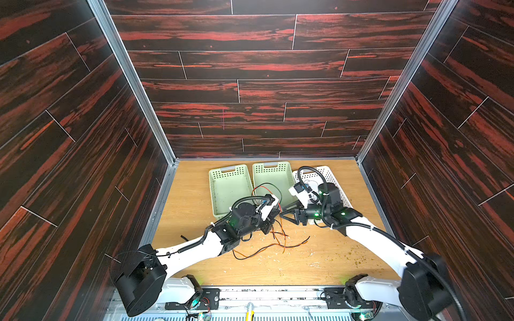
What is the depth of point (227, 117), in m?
1.01
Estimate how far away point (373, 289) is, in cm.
57.4
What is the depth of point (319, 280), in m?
0.80
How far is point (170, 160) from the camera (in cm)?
123.7
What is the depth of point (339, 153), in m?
1.23
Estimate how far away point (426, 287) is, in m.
0.40
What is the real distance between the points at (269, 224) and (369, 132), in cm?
83.6
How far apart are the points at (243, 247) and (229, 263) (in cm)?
9.2
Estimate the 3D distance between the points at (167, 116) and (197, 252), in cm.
76.9
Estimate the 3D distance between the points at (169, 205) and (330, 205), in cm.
80.2
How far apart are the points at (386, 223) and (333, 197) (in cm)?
58.3
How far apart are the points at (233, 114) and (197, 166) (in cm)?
42.5
